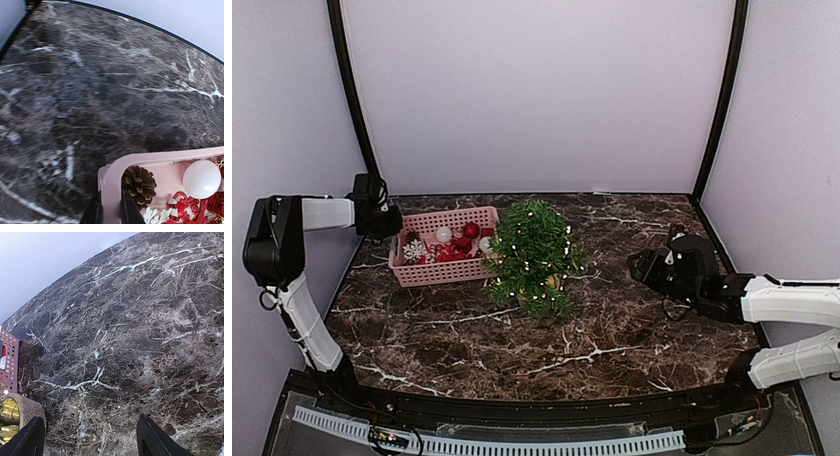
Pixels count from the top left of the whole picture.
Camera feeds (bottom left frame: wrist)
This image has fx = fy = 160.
Q: Is the gripper going to be short of the gold ball seen at (10, 415) even after moving 9 cm in the direction it points?
A: Yes
Q: The gold ball seen at (10, 415), left or right of the fingertips, and how much in cm?
A: 15.4 left
Q: So is the pot seen at (29, 409) left of the fingers, or right of them?
A: left
Q: What is the projected distance from the fingertips to the pot seen at (29, 409) along the approach direction in cm?
A: 11.7
